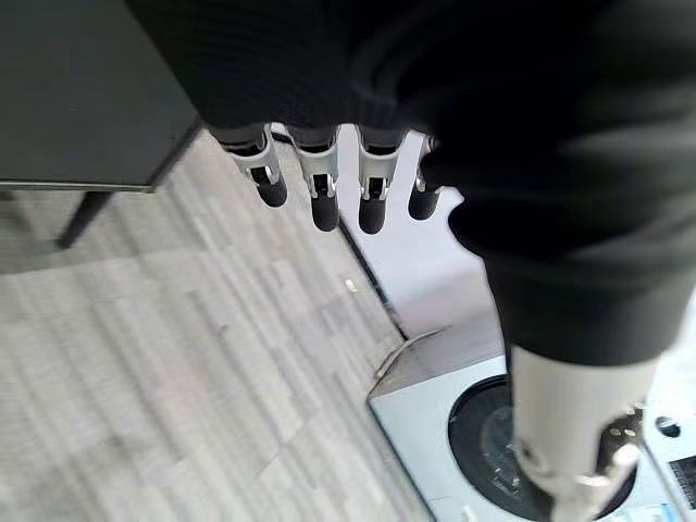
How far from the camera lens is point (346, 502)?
93.7 cm

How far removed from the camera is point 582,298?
0.08 m

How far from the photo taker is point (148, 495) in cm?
59.6

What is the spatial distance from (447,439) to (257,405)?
0.59m

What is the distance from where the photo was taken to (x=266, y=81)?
0.08 meters

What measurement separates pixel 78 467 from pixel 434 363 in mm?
931

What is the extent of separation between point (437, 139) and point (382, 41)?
0.02 meters

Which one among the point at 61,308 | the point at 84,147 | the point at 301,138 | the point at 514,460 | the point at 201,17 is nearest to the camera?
the point at 201,17

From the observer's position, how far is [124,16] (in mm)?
344

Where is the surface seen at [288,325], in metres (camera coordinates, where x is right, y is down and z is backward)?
(-0.209, 0.138, -1.056)

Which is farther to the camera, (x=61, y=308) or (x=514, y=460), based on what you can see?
(x=514, y=460)

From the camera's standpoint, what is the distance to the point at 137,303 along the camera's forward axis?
727 millimetres

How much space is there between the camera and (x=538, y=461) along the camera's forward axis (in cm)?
11.5

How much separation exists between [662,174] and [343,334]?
3.983ft

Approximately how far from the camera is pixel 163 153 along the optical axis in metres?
0.58

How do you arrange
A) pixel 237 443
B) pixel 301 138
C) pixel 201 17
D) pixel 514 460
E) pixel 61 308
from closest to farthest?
pixel 201 17
pixel 301 138
pixel 61 308
pixel 237 443
pixel 514 460

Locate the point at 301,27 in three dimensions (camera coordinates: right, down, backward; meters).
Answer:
(-0.011, -0.050, -0.068)

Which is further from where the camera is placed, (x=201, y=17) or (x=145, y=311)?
(x=145, y=311)

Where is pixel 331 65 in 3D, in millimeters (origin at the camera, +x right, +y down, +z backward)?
(-5, -48, -75)

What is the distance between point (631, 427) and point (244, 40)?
0.14m

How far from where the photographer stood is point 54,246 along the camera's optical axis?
0.65 metres

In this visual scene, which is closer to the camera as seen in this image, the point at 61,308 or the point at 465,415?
the point at 61,308

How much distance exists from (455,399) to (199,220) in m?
0.91
